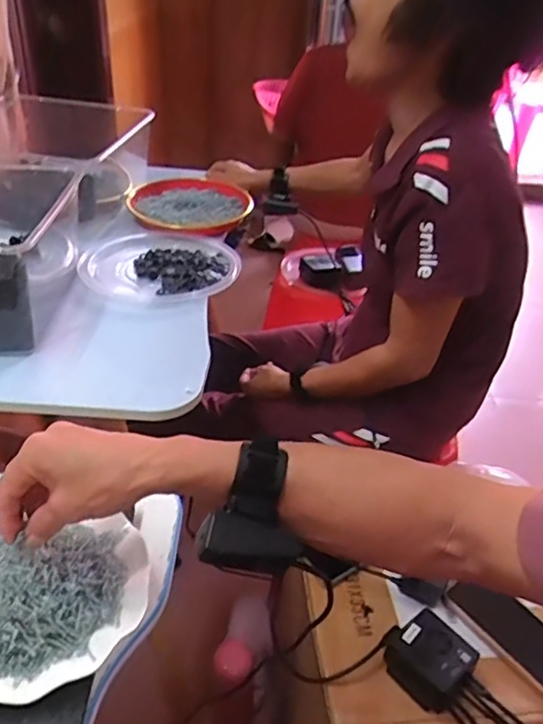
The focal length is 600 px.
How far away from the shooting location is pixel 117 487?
1.396 feet

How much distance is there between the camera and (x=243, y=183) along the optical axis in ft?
4.016

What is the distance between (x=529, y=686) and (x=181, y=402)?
0.516 meters

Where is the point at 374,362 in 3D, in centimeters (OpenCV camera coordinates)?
(14.7, 0.1, 85.9)

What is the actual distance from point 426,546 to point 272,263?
7.597ft

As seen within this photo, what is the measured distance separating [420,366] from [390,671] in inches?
14.99

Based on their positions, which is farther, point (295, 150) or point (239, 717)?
point (295, 150)

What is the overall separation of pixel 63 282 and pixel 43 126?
36.85 inches

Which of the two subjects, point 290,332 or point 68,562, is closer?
point 68,562

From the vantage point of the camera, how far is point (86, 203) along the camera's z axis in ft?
3.295

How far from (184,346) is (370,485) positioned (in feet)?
1.228

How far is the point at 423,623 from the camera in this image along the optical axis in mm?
695

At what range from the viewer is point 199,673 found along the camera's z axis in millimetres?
999

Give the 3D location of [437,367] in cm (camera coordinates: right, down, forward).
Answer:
(22.8, 0.7, 81.9)

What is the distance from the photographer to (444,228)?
67.4 centimetres

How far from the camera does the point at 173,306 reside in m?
0.818

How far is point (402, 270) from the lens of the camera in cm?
75.9

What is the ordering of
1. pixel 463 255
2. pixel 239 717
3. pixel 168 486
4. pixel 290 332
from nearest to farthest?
pixel 168 486
pixel 463 255
pixel 239 717
pixel 290 332

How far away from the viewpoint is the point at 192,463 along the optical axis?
438 millimetres

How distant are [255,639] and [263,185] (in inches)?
34.55

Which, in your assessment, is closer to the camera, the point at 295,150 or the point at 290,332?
the point at 290,332

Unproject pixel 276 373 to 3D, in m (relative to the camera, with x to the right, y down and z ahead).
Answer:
(0.009, 0.019, 0.980)

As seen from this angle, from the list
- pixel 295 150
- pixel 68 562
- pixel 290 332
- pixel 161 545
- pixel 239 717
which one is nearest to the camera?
pixel 68 562
